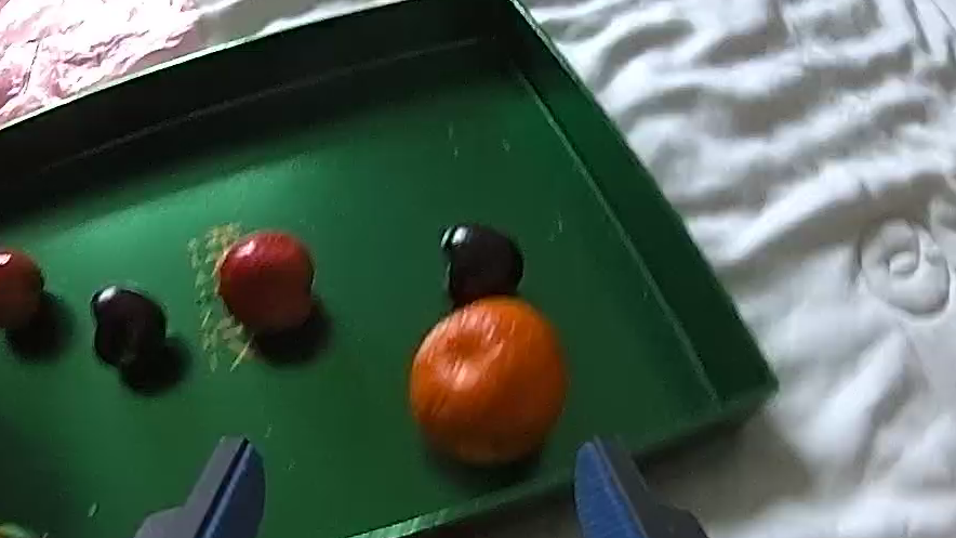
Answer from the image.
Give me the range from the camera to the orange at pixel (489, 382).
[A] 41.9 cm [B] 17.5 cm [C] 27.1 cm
[B] 17.5 cm
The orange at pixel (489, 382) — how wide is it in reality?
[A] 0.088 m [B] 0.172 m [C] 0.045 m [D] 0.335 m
[C] 0.045 m
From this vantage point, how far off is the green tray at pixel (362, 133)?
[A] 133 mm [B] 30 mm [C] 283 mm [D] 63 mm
[C] 283 mm
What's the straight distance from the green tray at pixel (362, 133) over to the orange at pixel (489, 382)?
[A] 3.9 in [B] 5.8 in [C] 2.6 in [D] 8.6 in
[B] 5.8 in
